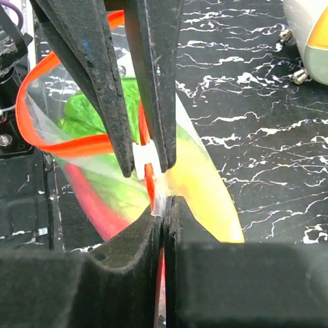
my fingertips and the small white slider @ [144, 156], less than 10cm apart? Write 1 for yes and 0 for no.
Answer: 1
